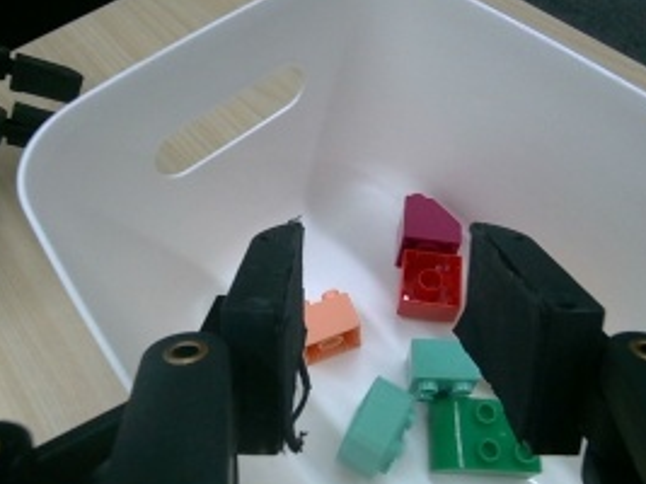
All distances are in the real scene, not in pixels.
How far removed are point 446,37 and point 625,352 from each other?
0.192 metres

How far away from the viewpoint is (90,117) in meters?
0.197

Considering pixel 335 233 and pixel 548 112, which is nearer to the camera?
pixel 548 112

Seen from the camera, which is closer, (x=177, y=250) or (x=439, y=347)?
(x=439, y=347)

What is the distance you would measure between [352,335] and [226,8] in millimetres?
332

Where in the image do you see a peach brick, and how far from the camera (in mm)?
(332, 325), 256 mm

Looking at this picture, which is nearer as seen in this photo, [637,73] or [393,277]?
[393,277]

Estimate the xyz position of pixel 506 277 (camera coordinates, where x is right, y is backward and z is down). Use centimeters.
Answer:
(2.9, -8.3, 0.6)

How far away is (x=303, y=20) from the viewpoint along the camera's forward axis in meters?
0.234

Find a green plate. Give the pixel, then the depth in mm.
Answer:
(480, 436), 237 mm

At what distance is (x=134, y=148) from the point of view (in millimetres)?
219

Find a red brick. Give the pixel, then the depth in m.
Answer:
(429, 281), 0.280 m

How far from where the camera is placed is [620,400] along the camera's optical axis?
0.061 meters

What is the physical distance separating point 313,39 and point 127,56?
252 millimetres

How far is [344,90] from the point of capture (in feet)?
0.909

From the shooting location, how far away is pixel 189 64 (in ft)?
0.695

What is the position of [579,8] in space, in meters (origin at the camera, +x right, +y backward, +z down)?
(0.708, -1.405, -0.645)

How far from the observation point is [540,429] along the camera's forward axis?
7.7cm

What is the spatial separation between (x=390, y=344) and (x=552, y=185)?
11.7cm

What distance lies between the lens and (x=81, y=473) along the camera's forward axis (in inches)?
2.52
